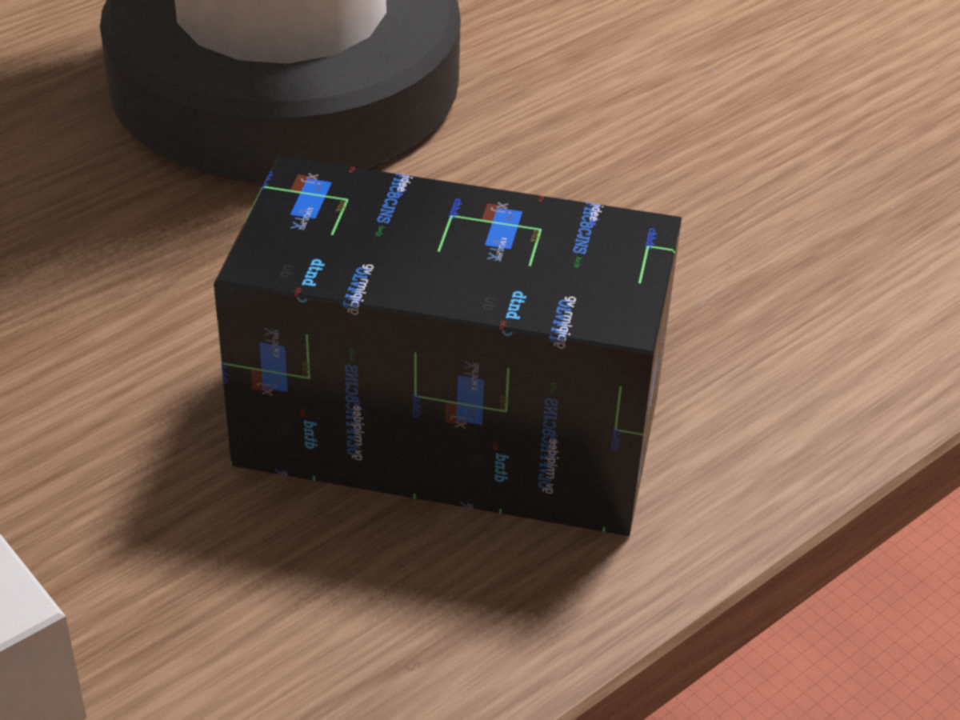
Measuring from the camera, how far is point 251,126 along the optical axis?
0.601 m

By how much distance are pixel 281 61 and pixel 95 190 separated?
0.080 meters

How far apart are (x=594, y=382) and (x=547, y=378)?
1.3 centimetres

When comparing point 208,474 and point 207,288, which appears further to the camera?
point 207,288

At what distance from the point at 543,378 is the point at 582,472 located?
1.41 inches

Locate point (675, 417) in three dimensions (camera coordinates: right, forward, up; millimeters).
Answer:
(61, 541, -18)

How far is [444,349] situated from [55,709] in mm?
137

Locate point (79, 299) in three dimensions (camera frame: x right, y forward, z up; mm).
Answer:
(-132, 573, 20)

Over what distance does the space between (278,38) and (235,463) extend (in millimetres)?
170

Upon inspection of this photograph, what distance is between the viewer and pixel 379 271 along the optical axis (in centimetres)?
47.5

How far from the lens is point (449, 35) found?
0.636 m

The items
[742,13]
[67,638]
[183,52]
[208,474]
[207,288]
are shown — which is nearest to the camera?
[67,638]

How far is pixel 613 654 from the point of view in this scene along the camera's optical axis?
0.473 meters

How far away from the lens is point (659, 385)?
1.808 feet

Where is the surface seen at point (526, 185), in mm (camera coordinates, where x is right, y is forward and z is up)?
(17, 626, 63)

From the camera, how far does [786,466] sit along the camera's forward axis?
527 mm

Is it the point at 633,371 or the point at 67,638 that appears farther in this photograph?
the point at 633,371

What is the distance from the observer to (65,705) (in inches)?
17.41

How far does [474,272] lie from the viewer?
47.6 centimetres

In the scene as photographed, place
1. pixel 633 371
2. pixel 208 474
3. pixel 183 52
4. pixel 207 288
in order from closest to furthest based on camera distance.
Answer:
1. pixel 633 371
2. pixel 208 474
3. pixel 207 288
4. pixel 183 52

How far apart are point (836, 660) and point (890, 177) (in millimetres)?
673

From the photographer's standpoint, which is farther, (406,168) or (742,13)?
(742,13)

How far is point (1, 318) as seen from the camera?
22.24 inches
